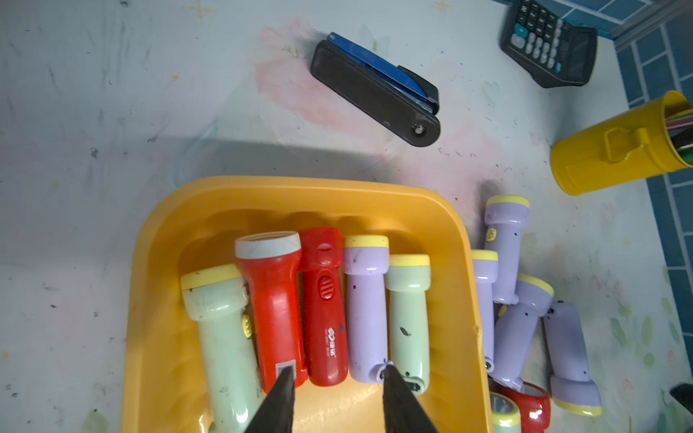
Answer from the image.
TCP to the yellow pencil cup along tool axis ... 25.8 cm
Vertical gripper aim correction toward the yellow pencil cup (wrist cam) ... up
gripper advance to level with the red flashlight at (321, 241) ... 11.4 cm
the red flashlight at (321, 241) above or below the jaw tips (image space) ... above
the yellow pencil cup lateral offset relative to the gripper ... 36.1 cm right
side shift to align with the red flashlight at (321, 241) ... 1.5 cm left
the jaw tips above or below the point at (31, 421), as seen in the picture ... above
